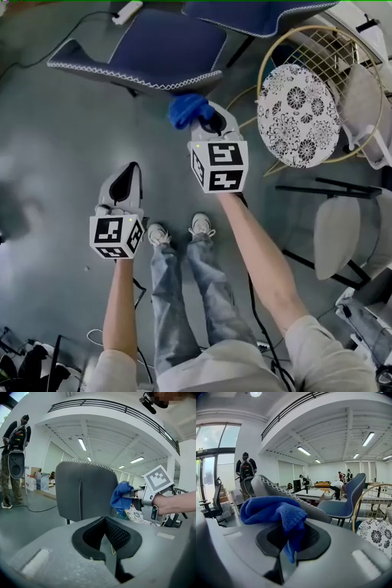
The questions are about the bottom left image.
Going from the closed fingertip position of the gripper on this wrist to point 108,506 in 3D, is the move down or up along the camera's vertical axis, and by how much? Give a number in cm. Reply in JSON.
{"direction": "down", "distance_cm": 3.3}

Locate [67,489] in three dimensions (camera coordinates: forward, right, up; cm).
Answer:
(27.5, -15.2, 0.4)

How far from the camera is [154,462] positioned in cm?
234.2

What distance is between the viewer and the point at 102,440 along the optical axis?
7.061 ft

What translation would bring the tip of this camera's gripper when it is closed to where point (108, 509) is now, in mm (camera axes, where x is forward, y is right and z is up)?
(181, 38, -52)

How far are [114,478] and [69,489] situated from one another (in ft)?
0.721

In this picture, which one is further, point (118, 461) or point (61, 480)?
point (118, 461)

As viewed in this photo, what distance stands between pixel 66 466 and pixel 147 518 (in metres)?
0.367

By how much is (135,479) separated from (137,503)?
19.590 feet

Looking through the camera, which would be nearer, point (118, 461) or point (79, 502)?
point (79, 502)

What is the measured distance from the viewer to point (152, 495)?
0.117m

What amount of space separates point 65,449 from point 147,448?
5.060 metres

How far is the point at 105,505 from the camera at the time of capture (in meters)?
0.281

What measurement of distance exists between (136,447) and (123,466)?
2.719m

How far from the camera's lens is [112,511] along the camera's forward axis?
0.986 ft

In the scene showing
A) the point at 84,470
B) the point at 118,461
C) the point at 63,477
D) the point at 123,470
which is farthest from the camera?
the point at 123,470

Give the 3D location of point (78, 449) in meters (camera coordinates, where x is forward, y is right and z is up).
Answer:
(3.876, -1.581, 3.116)

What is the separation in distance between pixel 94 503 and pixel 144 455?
12.118 ft

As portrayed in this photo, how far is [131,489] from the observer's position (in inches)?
8.22

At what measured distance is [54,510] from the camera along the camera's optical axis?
948 millimetres

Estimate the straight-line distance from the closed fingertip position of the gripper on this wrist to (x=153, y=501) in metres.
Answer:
0.142

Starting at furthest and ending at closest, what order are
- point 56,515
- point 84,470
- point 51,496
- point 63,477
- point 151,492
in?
point 51,496 > point 56,515 > point 63,477 > point 84,470 > point 151,492

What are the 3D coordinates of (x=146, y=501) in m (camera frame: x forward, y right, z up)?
(0.131, 0.136, -0.033)

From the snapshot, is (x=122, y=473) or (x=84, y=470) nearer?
(x=84, y=470)

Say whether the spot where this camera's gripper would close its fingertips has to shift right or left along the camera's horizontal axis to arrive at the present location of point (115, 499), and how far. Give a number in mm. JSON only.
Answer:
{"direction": "right", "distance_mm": 59}

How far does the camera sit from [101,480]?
0.234 metres

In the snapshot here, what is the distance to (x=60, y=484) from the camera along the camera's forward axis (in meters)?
0.272
